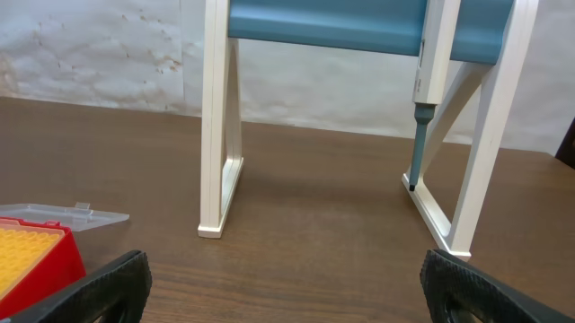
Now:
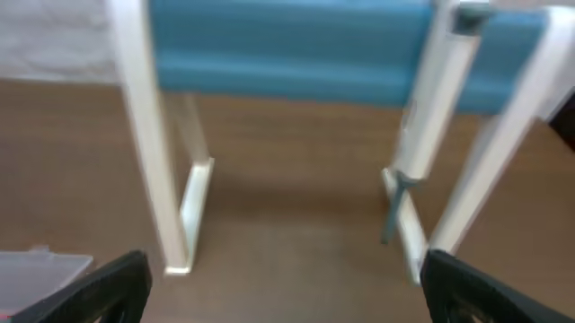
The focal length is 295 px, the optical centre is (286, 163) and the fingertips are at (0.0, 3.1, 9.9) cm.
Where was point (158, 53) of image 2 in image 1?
[232, 6]
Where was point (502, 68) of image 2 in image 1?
[491, 21]
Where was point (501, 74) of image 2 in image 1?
[491, 26]
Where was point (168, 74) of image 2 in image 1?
[237, 23]
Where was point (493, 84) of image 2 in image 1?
[487, 37]
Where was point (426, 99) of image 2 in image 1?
[433, 32]
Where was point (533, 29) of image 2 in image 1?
out of view
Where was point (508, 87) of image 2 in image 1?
[499, 39]
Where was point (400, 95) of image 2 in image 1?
[413, 44]
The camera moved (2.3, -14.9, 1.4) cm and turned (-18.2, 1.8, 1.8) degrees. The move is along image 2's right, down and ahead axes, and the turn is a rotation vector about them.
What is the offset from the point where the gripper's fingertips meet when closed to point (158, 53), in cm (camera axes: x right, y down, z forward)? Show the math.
Same point in image 1: (232, 6)
Lens distortion: small
With the camera's turn undone = (232, 6) rotated by (18.2, -1.8, -1.8) degrees = (198, -144)
Disparity in y = -144 − 53 = -197 px
Pixels from centre = -144 − 163 = -307 px
Depth = (focal length × move down − pixels from centre × move ahead) / disparity = (295 × (-14.9) − (-307) × 1.4) / (-197) = (-4395.5 − (-429.8)) / (-197) = -3965.7 / (-197) = 20.1 cm
Right of the camera = (x − centre x) × depth / focal length = (158 − 286) × 20.1 / 295 = -8.7 cm
Down from the camera = (y − centre y) × depth / focal length = (53 − 163) × 20.1 / 295 = -7.5 cm
Offset = (right, down, depth) − fingertips = (-8.7, -7.5, 20.1) − (0.0, 3.1, 9.9) = (-8.7, -10.6, 10.2) cm
Would the fingertips close on that exact spot? no
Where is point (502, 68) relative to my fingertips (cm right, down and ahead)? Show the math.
Same point in image 1: (491, 21)
Lens distortion: small
With the camera's turn undone = (491, 21) rotated by (18.2, -1.8, -1.8) degrees = (519, -124)
Disparity in y = -124 − 68 = -192 px
Pixels from centre = -124 − 163 = -287 px
Depth = (focal length × move down − pixels from centre × move ahead) / disparity = (295 × (-14.9) − (-287) × 1.4) / (-192) = (-4395.5 − (-401.8)) / (-192) = -3993.7 / (-192) = 20.8 cm
Right of the camera ≈ 15.4 cm
Down from the camera ≈ -6.8 cm
Offset = (right, down, depth) − fingertips = (15.4, -6.8, 20.8) − (0.0, 3.1, 9.9) = (15.4, -9.9, 10.9) cm
Would the fingertips close on that exact spot? no
